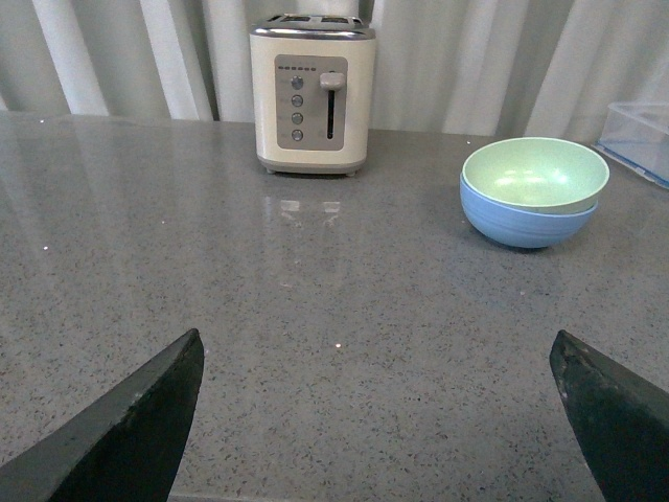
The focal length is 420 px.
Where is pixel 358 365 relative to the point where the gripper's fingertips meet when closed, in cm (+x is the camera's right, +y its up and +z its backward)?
(0.7, -5.3, -18.5)

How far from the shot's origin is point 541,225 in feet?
1.231

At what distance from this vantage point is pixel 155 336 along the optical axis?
0.305m

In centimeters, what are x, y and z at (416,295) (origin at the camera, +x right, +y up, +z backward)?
(7.0, -3.3, -35.7)

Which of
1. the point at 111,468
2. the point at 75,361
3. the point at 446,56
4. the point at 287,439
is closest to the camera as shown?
the point at 111,468

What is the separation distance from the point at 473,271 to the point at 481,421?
0.170 meters

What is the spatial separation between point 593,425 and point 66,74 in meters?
0.911

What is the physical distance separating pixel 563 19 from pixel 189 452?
31.13 inches

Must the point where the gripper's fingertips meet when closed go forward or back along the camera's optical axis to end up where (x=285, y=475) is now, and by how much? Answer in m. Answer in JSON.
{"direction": "forward", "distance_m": 0.118}

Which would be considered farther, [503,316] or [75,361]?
[503,316]

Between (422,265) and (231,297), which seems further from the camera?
(422,265)

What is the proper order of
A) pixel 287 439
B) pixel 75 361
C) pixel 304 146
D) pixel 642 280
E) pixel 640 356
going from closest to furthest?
pixel 287 439 → pixel 75 361 → pixel 640 356 → pixel 642 280 → pixel 304 146

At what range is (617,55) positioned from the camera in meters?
0.694

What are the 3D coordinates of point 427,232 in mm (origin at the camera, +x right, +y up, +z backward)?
(100, 26, -452)

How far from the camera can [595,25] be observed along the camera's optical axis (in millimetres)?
655

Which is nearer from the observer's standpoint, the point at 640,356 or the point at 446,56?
the point at 640,356

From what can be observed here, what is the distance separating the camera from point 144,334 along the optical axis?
306 mm

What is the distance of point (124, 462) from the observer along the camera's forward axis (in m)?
0.069

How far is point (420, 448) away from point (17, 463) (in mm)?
213

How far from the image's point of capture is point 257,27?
47.2cm

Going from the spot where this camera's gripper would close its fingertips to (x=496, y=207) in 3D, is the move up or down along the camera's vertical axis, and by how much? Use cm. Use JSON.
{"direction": "up", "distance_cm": 6.7}

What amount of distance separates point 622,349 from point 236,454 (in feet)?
0.934

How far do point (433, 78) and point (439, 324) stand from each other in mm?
568

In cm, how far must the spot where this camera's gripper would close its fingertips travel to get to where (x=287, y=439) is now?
16.3

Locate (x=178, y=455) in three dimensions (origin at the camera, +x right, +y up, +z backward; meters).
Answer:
(-0.033, -0.042, -0.088)

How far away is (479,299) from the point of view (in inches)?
13.96

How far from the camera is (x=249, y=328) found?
31.5 cm
